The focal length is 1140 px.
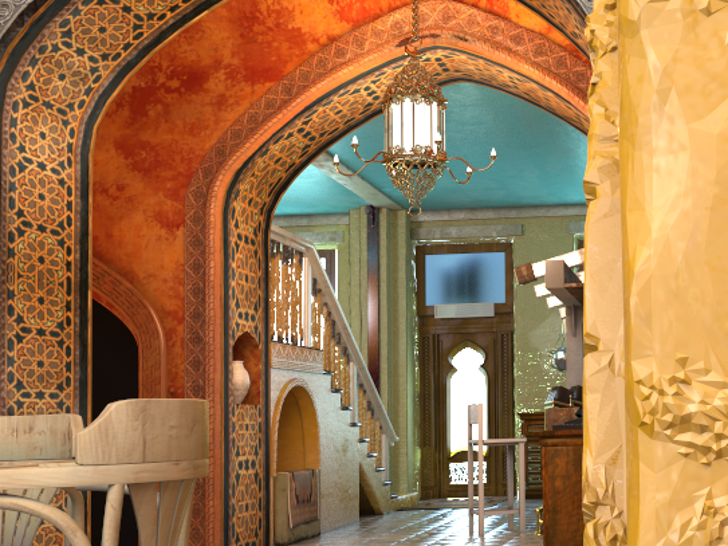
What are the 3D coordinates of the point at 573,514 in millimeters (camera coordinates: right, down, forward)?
(1158, 1352, 6300)

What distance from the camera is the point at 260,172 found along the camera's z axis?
35.9 ft

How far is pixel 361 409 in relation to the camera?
1455 centimetres

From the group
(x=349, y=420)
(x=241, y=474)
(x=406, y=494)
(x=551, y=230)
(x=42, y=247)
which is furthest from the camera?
(x=551, y=230)

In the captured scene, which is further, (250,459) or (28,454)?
(250,459)

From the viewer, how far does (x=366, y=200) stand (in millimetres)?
17172

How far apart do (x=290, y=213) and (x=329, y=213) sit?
0.57 m

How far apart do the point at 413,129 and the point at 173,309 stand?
285 centimetres

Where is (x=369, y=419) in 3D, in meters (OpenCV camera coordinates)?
(0.09, 1.84, 14.84)

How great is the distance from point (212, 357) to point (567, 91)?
12.2ft

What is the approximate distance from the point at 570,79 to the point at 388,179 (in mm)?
6280

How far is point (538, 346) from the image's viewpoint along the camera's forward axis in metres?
17.4

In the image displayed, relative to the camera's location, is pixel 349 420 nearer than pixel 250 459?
No

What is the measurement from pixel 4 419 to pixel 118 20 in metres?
3.96

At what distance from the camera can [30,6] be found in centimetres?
748

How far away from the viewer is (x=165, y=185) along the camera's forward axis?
35.0 feet

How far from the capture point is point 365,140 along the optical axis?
13861 mm

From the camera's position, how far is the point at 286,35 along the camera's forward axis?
10.5 meters

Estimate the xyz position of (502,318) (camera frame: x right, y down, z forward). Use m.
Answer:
(2.09, 0.69, 17.80)

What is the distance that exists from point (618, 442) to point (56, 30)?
7.46m

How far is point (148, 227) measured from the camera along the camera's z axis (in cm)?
1067

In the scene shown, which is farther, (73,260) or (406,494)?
(406,494)

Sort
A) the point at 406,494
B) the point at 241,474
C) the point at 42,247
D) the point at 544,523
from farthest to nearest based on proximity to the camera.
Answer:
the point at 406,494 > the point at 241,474 > the point at 42,247 > the point at 544,523
